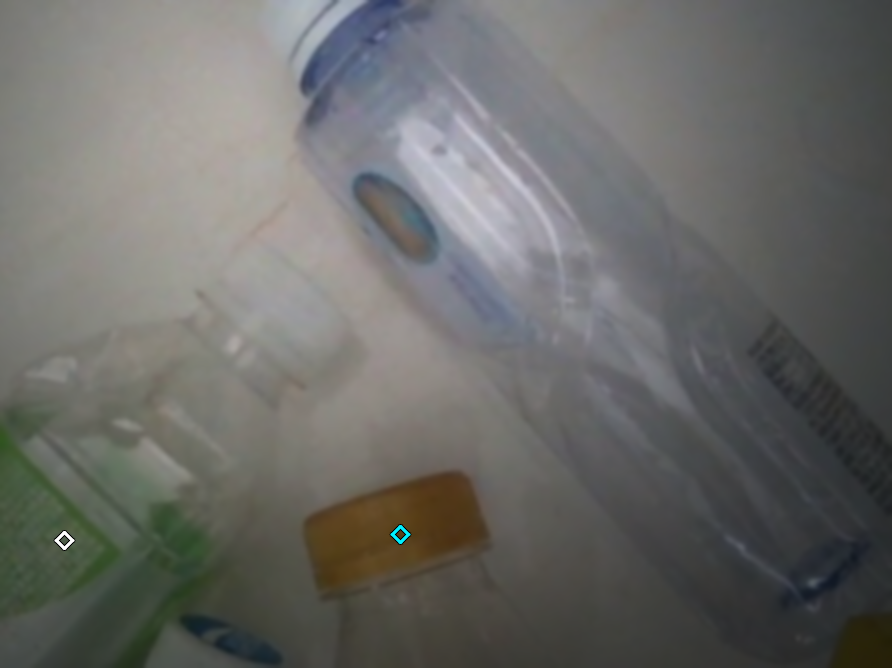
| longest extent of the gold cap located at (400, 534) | 0.039 meters |
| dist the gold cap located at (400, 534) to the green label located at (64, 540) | 0.067 meters |
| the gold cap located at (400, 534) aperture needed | 0.017 meters |
